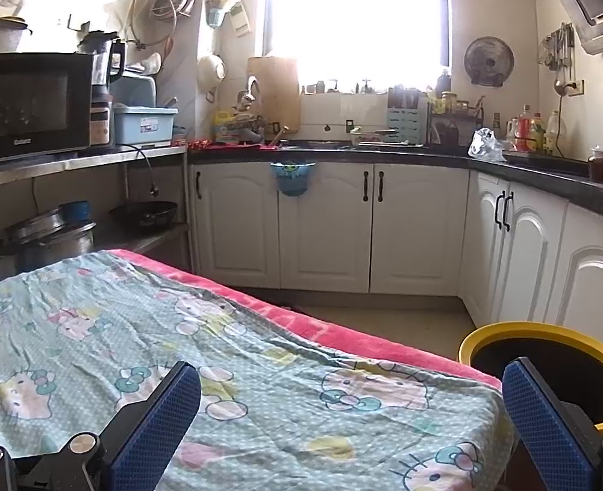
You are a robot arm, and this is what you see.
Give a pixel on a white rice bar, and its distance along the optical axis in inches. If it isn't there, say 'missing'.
missing
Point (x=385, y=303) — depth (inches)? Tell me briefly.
In camera coordinates, point (x=385, y=303) has a depth of 66.7 inches.
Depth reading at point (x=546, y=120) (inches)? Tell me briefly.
The camera depth at point (x=546, y=120) is 65.7 inches.
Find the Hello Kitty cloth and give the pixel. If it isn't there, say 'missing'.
(x=46, y=365)
